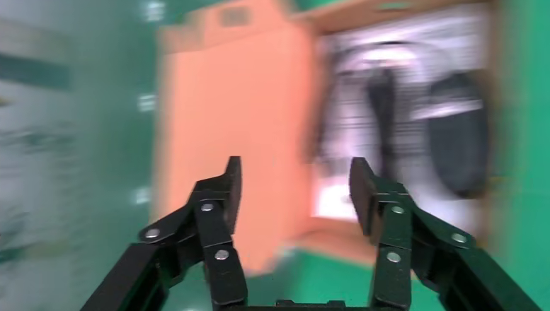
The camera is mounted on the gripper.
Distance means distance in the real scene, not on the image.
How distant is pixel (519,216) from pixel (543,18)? 16.8 cm
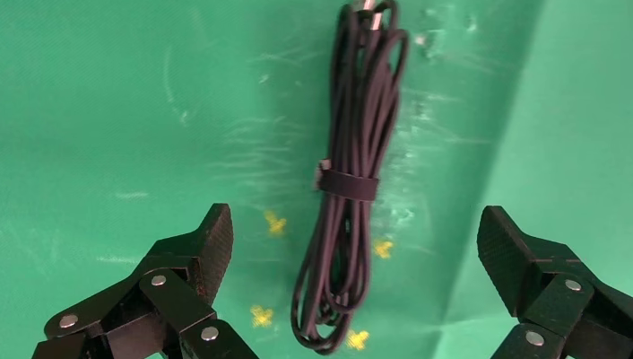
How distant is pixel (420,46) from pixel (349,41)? 4.4 cm
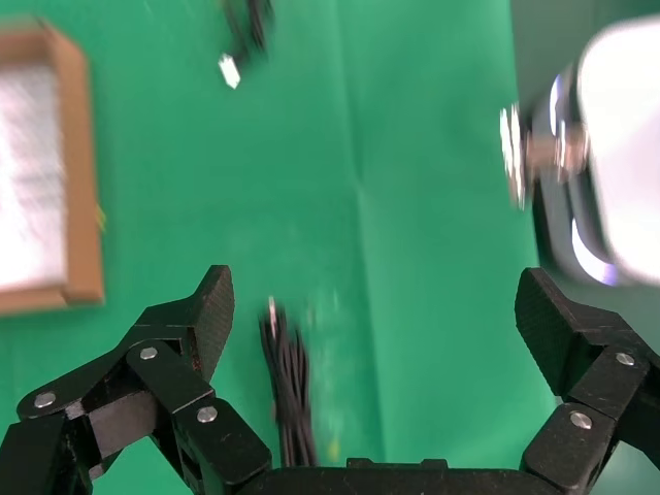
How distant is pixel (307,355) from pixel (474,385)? 15.0 cm
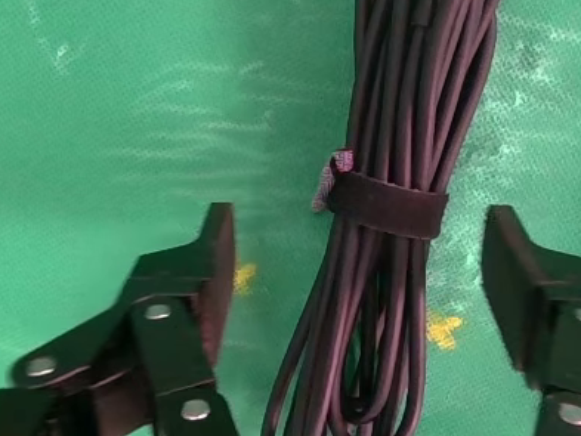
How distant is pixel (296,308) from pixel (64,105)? 8.9 cm
